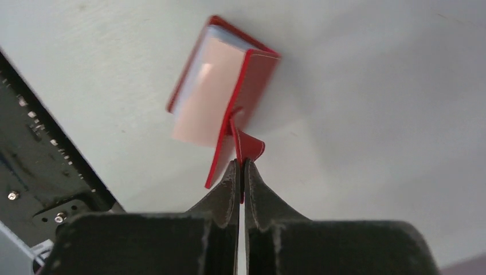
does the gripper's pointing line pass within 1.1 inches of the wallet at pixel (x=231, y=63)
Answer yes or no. Yes.
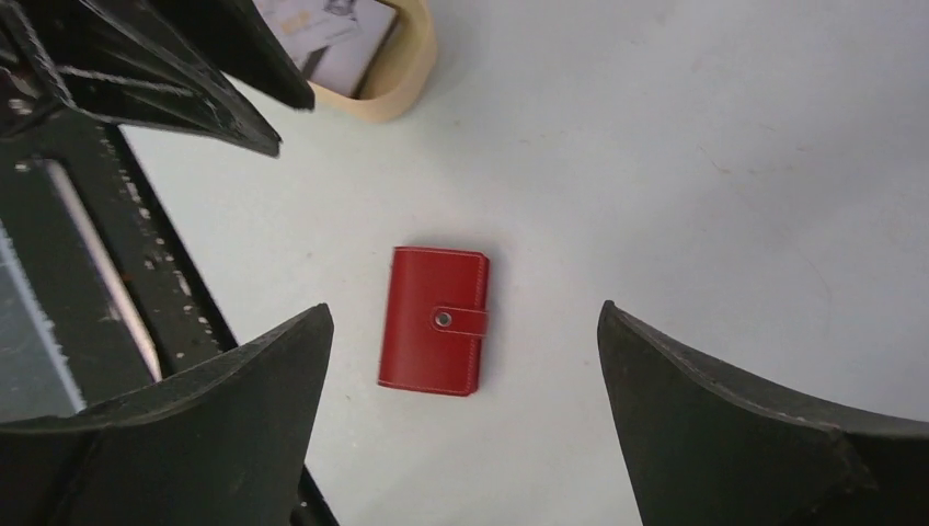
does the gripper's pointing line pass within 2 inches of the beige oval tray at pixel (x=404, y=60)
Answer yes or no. No.
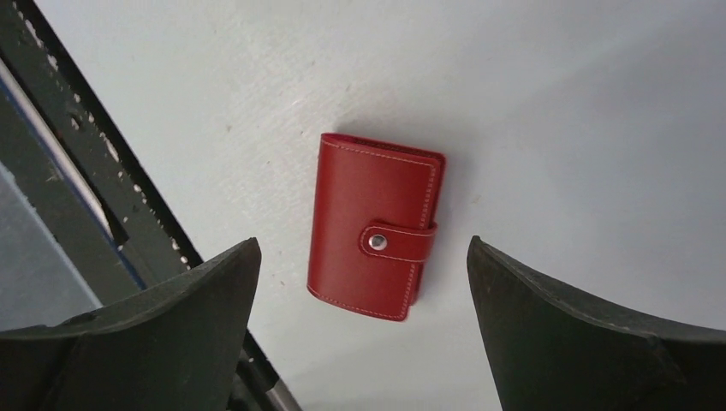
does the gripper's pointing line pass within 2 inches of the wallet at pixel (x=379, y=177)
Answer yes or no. Yes.
